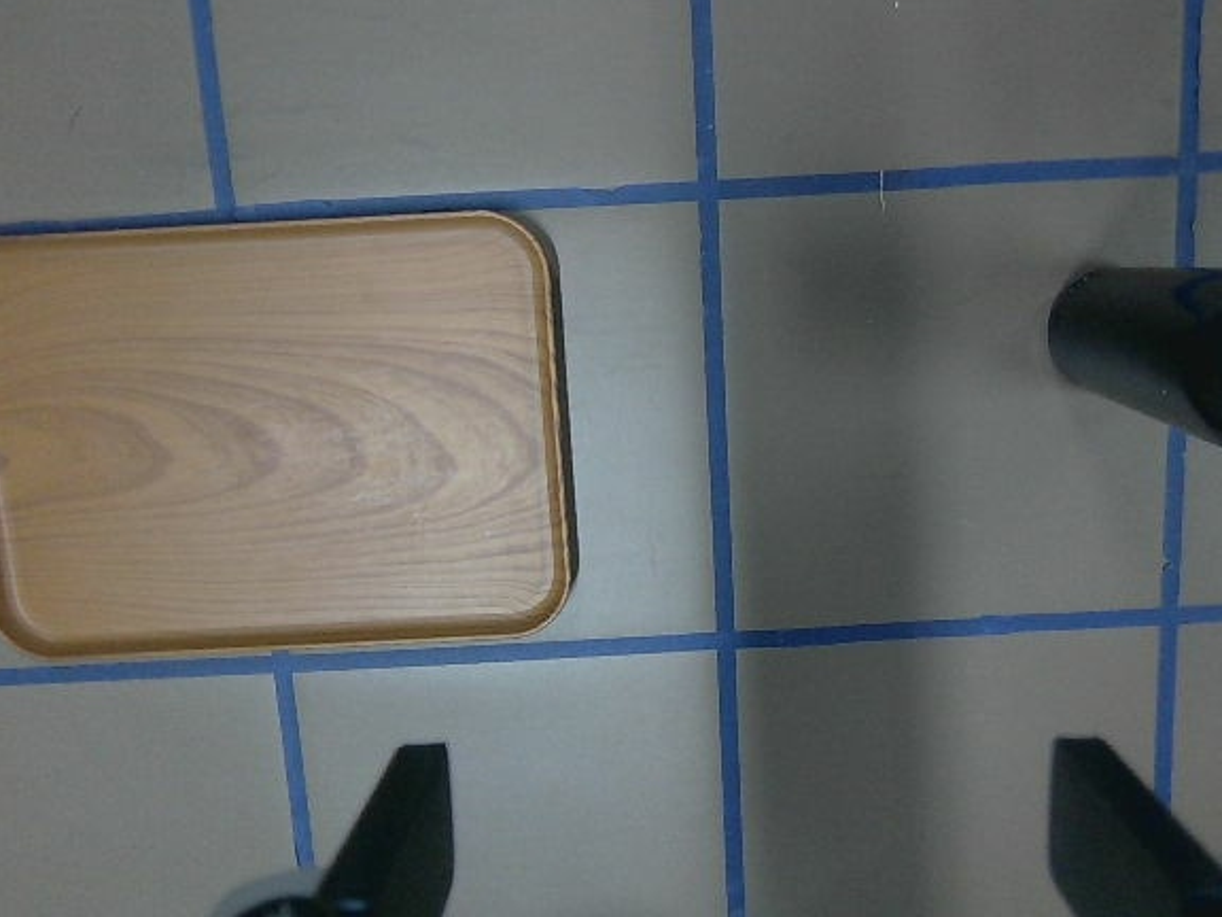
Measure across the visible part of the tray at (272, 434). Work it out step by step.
True size: about 22.4 cm
Edge pixels: (261, 226), (282, 645)
Size in the image = sqrt((282 - 261)^2 + (645 - 226)^2) = 420 px
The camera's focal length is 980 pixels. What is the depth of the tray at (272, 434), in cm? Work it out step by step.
Distance = focal length * true size / size in the image = 980 * 22.4 / 420 = 52.3 cm
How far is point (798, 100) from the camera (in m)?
0.487
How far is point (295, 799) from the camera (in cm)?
55.0
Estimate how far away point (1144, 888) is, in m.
0.118
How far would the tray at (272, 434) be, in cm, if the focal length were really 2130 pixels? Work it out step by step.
Distance = focal length * true size / size in the image = 2130 * 22.4 / 420 = 113.6 cm
